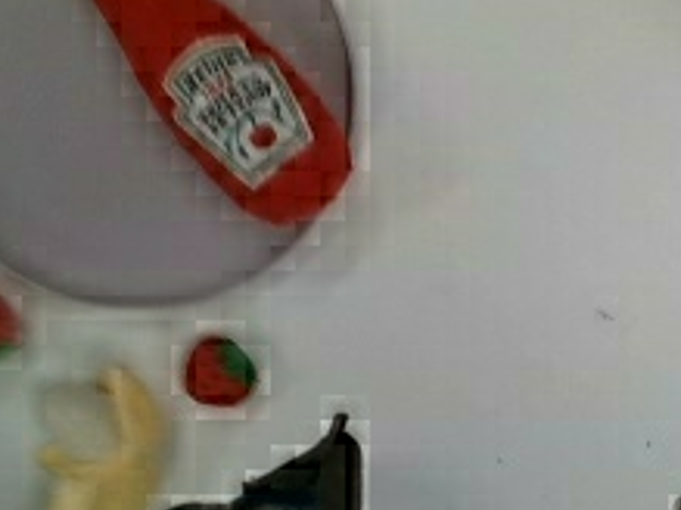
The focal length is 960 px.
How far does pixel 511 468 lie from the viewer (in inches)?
19.55

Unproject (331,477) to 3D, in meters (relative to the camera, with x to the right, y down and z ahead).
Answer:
(-0.001, 0.031, 0.135)

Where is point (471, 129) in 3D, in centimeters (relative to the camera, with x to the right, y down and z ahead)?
(7.1, -6.8, 51.8)

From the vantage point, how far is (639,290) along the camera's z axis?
50.1 centimetres

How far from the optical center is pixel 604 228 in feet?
1.661

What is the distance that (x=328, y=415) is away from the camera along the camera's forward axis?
50.7 cm

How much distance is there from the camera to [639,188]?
50.8 cm

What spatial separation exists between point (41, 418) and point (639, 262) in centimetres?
33.0

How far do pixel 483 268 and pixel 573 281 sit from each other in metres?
0.048

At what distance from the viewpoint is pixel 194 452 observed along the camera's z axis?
51.3 cm

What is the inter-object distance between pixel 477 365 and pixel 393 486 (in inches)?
3.06

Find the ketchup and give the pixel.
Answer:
(222, 76)

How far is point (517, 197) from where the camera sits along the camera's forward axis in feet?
1.679

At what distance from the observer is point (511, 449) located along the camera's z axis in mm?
497
